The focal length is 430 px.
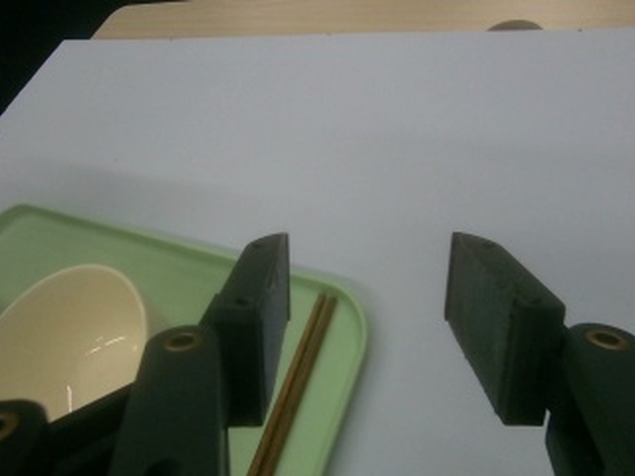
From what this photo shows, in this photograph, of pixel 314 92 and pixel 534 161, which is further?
pixel 314 92

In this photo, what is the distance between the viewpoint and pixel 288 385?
0.24 meters

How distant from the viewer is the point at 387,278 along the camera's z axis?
258 millimetres

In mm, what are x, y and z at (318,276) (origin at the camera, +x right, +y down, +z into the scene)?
(1, 24, 264)

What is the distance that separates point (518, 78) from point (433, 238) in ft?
0.46

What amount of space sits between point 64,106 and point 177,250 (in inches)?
11.57

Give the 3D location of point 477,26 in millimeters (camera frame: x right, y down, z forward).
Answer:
(136, -180, 360)

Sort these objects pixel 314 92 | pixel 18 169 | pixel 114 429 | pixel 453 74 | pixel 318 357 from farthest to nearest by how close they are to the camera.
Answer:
pixel 18 169
pixel 314 92
pixel 453 74
pixel 318 357
pixel 114 429

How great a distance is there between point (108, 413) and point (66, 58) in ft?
2.01

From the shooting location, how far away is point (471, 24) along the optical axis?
1.200ft

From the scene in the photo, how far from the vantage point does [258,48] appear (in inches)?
16.46

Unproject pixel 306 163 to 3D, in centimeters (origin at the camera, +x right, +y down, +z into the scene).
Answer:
(-0.8, -5.6, 32.5)

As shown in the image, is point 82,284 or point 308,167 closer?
point 82,284

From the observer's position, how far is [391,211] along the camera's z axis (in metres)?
0.28

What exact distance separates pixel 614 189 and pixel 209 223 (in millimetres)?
266

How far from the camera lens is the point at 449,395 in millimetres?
213

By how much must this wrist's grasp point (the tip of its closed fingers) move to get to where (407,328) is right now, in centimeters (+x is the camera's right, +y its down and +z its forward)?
(3.8, 4.3, 12.6)

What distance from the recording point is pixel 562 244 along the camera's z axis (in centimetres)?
23.3

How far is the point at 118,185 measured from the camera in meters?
0.39

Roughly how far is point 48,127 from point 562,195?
0.50m

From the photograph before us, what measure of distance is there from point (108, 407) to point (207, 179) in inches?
11.81

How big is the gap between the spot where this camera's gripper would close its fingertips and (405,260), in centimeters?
15.3

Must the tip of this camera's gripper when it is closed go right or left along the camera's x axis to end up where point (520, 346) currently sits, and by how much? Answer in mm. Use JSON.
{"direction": "right", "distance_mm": 22}

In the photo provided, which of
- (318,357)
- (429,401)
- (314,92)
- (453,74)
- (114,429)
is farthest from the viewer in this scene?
(314,92)

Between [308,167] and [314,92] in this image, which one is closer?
[308,167]

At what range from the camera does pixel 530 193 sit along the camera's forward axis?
25.5 centimetres

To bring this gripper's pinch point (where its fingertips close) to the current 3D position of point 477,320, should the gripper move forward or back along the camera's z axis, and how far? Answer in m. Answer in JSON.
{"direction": "back", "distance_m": 0.027}
